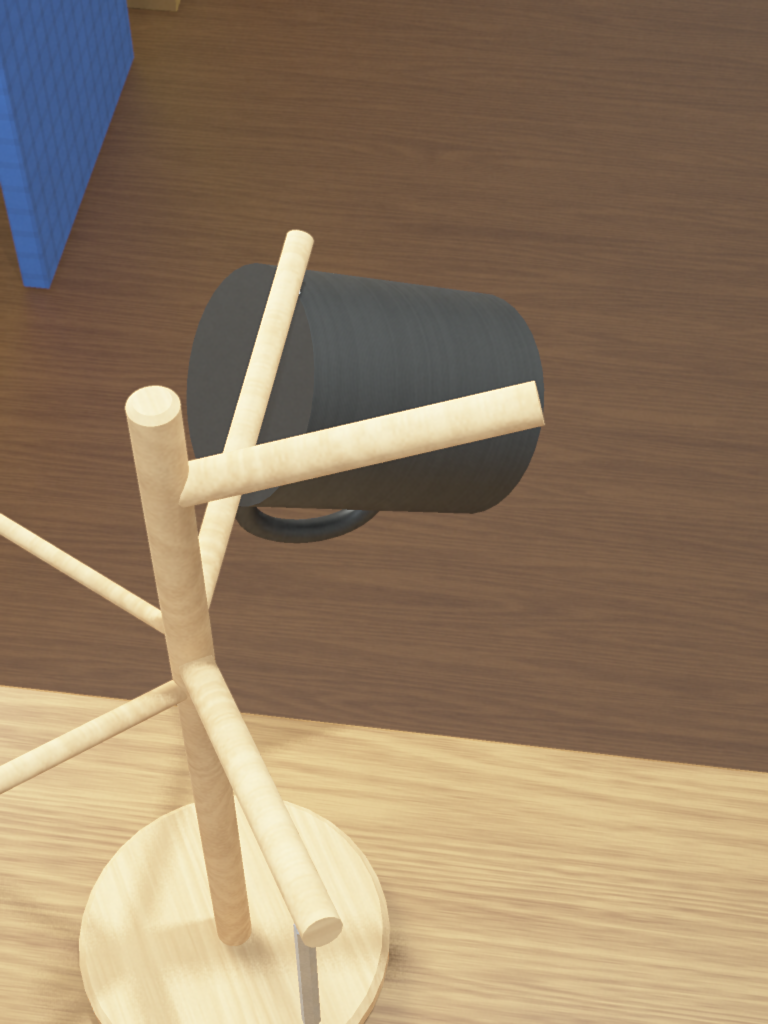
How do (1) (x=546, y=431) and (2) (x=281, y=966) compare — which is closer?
(2) (x=281, y=966)

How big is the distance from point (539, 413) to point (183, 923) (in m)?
0.339

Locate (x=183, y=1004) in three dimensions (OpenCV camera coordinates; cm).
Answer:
(-8.1, 19.8, 67.1)

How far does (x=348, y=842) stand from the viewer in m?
0.716

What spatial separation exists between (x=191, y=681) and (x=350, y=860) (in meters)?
0.221

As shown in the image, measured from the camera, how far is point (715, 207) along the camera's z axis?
213.5 centimetres

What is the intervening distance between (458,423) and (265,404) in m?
0.118

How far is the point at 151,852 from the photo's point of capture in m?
0.713

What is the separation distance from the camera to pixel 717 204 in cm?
213.8

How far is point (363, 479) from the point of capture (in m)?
0.608

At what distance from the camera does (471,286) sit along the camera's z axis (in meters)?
2.043

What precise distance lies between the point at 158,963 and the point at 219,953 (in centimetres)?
2.5

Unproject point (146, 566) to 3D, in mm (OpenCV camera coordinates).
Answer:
(-253, 58, 1775)

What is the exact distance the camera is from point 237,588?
69.18 inches

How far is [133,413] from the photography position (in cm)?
43.5

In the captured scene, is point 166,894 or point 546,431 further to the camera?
point 546,431

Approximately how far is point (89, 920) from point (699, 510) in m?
1.237

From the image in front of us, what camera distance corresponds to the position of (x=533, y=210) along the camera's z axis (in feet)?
6.988

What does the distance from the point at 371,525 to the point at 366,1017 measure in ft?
3.769

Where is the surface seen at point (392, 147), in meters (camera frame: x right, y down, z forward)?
(0.011, -0.482, 2.207)
